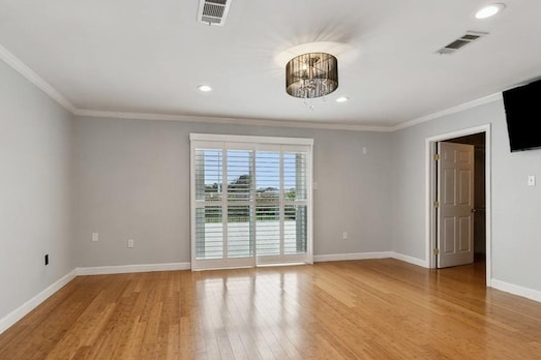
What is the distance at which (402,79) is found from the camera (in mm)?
3582

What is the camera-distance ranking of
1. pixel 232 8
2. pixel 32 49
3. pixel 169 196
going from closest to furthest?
pixel 232 8 → pixel 32 49 → pixel 169 196

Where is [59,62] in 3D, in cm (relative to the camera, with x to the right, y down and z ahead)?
(-205, -113, 286)

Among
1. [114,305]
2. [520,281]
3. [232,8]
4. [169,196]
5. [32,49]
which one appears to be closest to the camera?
[232,8]

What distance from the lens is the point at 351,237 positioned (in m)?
5.86

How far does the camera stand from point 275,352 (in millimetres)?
2366

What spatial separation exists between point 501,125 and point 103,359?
16.5ft

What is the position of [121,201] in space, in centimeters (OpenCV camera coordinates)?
(-233, 33, 463)

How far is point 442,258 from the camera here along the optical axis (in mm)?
5266

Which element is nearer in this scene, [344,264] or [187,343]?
[187,343]

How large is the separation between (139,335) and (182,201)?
255 cm

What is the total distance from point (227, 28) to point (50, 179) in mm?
2911

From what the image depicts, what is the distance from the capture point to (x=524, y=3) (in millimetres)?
2207

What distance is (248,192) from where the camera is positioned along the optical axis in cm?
517

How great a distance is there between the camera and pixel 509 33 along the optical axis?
263 centimetres

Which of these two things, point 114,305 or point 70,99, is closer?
point 114,305

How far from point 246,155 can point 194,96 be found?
1.52m

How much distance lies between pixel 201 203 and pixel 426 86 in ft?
11.5

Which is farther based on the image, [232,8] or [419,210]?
[419,210]

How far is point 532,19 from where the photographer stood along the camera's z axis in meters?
2.41

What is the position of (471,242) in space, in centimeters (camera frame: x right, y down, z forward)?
(350, 111, 568)

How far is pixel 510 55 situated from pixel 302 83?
1961 millimetres

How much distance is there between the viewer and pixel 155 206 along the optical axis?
4777 millimetres
